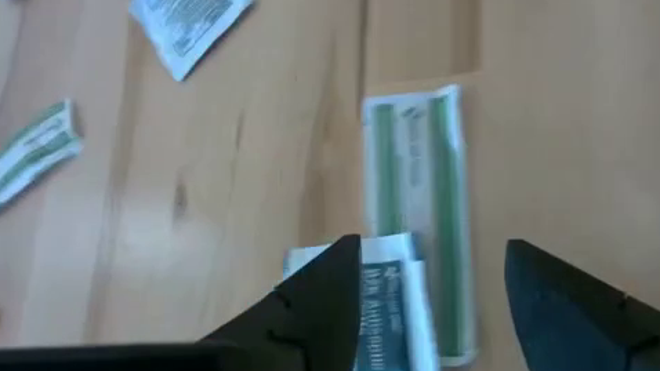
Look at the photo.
(1) If the narrow green-and-white strip packet located at (413, 139) is going to bump into the square white packet located at (189, 3) by moving sideways, it has to move which way in the picture, right or left?
(a) right
(b) left
Solution: b
(2) Sideways bump of the square white packet located at (189, 3) with the gripper: leading edge is right or left, camera view?
(a) right
(b) left
Solution: b
(3) In a y-up frame laid over the photo, is the y component of the offset vector from the square white packet located at (189, 3) toward the narrow green-and-white strip packet located at (413, 139) negative or positive?
(a) negative
(b) positive
Solution: a
(4) To drag a selection box from the center of the square white packet located at (189, 3) to the center of the narrow green-and-white strip packet located at (413, 139) in top-origin pixel coordinates, would the y displacement be positive or negative?
(a) positive
(b) negative
Solution: a
